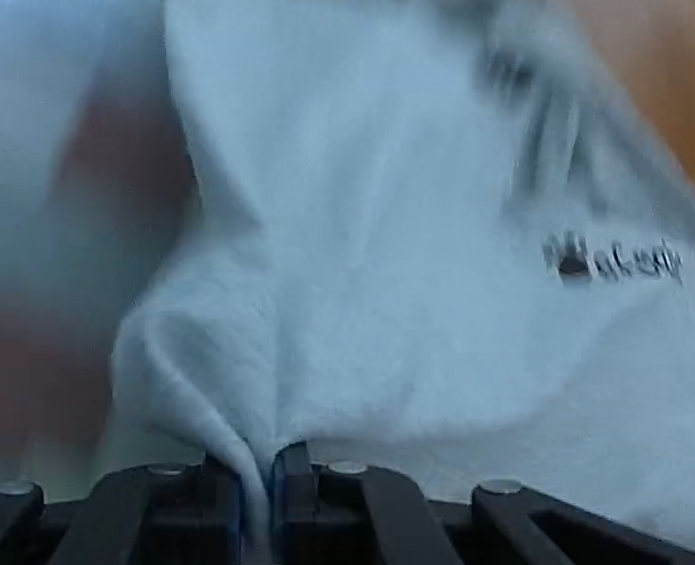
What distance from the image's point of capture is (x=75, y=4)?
0.35 metres

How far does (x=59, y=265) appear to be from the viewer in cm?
28.7

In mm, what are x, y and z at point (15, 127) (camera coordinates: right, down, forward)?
(-157, -75, 305)

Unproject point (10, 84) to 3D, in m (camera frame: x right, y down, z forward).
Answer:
(-0.165, -0.101, 0.313)

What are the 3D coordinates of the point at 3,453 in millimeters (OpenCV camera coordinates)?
(-130, 66, 242)

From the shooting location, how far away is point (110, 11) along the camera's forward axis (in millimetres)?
361

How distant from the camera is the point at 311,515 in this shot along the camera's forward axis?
0.322 feet

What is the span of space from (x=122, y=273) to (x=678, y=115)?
594 millimetres

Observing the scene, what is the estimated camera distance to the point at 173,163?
1.114 ft

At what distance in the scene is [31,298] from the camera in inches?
10.79

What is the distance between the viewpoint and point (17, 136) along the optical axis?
0.995ft

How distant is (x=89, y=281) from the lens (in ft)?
0.95

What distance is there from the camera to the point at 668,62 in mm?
712
